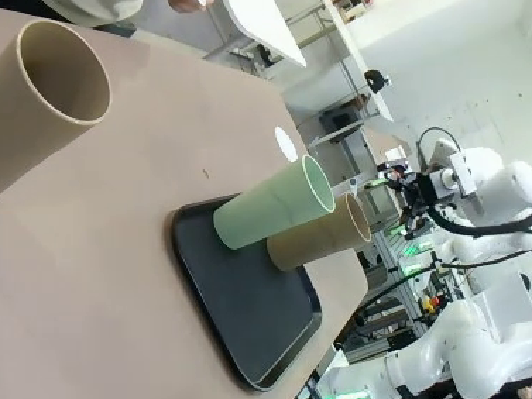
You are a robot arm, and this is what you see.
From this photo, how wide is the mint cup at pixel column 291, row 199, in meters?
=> 0.070m
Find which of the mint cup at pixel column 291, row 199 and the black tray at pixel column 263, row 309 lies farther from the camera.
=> The black tray
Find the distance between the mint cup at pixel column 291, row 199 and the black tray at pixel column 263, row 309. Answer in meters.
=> 0.184m
